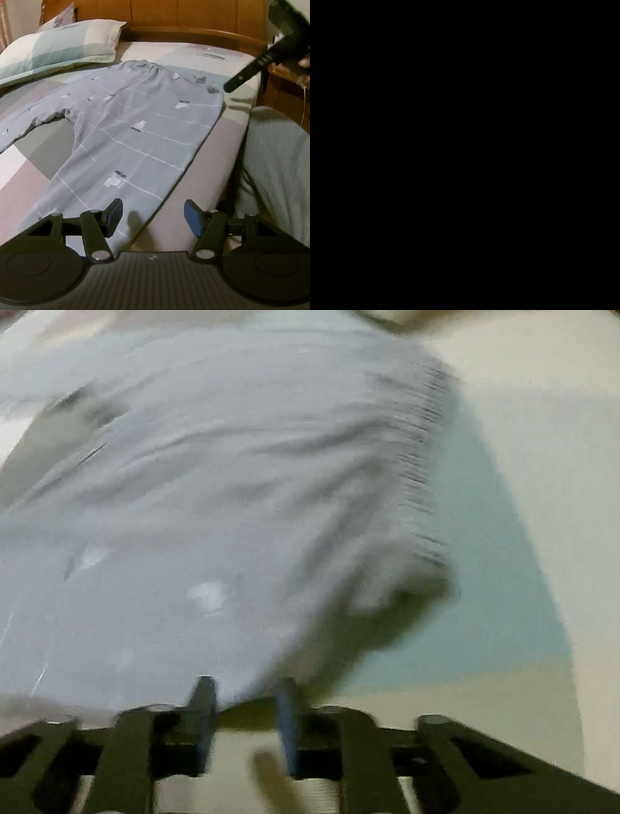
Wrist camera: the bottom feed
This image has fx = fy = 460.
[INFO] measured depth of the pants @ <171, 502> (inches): 11.6
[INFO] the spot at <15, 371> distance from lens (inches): 22.9
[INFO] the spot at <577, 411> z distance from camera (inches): 12.3
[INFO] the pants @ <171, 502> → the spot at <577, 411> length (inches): 12.5
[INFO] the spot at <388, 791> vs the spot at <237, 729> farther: spot at <237, 729>
